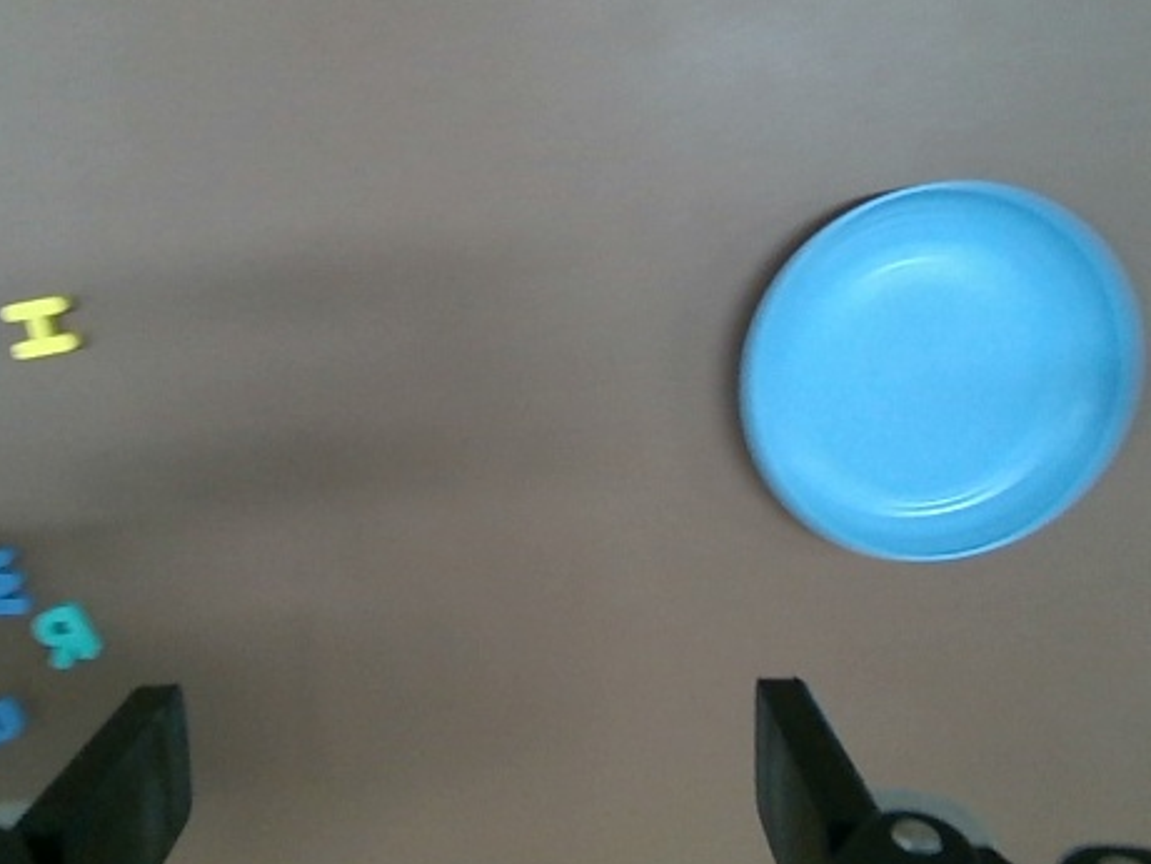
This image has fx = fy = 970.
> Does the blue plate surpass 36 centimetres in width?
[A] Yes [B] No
[B] No
